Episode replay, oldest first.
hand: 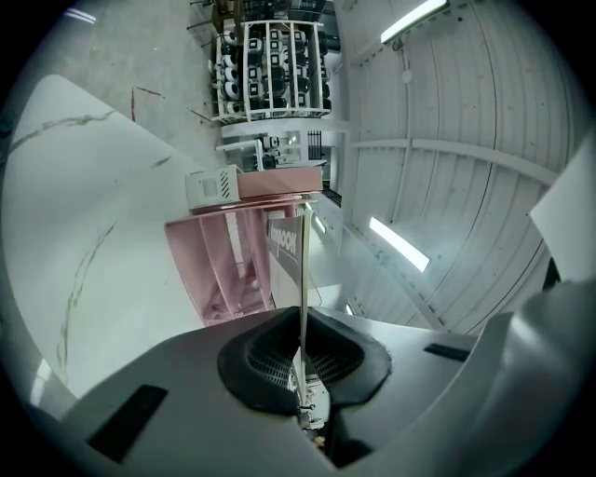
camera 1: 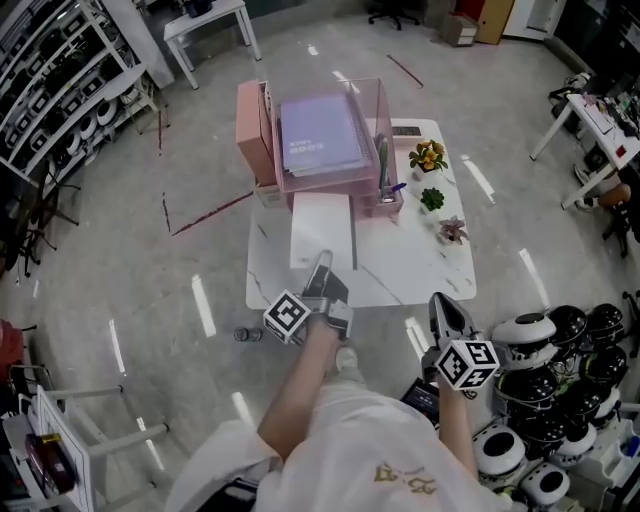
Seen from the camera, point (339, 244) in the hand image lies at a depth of 4.15 m.
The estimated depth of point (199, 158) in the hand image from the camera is 1.49 m.
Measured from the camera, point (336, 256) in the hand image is 4.38 m away.
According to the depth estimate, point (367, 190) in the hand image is 2.77 m from the camera.
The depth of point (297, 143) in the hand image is 6.36 m.
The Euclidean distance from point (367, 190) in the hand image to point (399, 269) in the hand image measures 1.73 m.
